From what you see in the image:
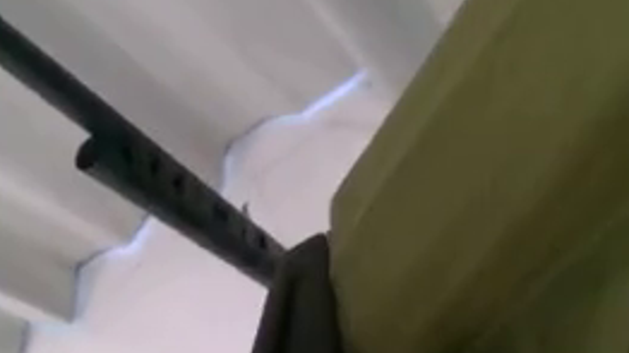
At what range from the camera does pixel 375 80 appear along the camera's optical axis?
4.405ft

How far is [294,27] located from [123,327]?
624mm

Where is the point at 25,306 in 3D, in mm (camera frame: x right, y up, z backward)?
(-513, -229, -1331)

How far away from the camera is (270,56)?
1254 mm

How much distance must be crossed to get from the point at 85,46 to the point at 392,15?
1.551 feet

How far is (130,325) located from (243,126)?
16.78 inches

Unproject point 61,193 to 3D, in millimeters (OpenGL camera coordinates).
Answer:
(-415, -29, -1256)

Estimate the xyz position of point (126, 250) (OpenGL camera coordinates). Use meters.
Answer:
(-0.361, -0.144, -1.462)

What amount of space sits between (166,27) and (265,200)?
36.9 cm

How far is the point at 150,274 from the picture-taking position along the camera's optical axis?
4.735 ft

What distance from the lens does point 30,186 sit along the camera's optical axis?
121.9 centimetres

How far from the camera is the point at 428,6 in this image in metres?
1.286

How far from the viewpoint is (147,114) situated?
4.051 ft

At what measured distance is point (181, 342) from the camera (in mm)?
1328

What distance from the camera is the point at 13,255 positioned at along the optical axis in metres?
1.304

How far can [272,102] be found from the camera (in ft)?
4.336

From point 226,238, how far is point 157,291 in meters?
0.927
